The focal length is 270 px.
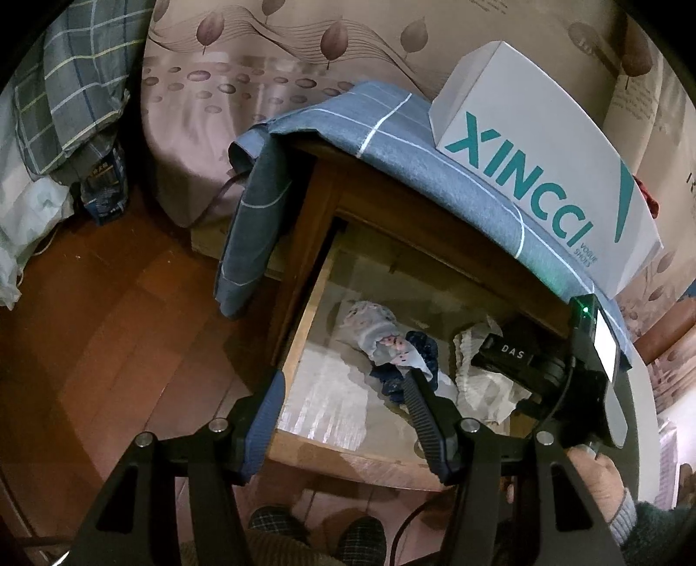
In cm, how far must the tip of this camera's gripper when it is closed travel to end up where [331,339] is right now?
18.5

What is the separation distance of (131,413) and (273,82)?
0.690 metres

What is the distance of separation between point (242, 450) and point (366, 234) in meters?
0.332

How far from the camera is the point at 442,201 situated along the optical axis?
143 mm

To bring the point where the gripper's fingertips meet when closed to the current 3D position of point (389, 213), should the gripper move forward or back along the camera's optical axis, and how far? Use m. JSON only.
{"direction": "forward", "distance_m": 0.085}

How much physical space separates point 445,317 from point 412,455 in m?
0.221

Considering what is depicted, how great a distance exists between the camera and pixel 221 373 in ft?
1.592

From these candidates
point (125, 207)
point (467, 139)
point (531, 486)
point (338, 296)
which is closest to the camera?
point (531, 486)

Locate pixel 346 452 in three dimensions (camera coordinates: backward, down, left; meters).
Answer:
(-0.131, 0.085, -0.002)

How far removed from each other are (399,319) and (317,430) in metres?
0.191

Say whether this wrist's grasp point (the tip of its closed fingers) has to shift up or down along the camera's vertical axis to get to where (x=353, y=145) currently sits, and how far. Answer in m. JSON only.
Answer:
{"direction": "up", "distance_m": 0.119}

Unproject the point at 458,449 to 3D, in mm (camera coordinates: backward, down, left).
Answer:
(-66, 45, -35)

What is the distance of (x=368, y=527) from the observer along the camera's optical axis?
35.6 cm

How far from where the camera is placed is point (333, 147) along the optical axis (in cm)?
15.5

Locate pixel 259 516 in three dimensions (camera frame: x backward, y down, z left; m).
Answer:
(-0.327, 0.367, 0.142)

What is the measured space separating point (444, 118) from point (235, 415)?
25.8 centimetres

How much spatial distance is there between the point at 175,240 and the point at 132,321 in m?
0.256

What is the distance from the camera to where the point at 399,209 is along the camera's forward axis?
0.210 metres

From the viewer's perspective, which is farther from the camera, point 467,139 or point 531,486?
point 467,139

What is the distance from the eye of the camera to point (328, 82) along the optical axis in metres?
0.404

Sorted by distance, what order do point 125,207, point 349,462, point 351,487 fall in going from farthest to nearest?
1. point 125,207
2. point 351,487
3. point 349,462

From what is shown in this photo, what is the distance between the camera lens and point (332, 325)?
0.326 m

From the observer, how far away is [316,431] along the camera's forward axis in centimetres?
24.9

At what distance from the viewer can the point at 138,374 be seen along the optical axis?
0.409m

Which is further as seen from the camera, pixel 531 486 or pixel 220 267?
pixel 220 267

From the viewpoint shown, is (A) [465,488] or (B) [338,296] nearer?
(A) [465,488]

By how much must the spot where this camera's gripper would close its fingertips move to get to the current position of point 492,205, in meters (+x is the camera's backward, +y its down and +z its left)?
(-0.011, -0.094, -0.094)
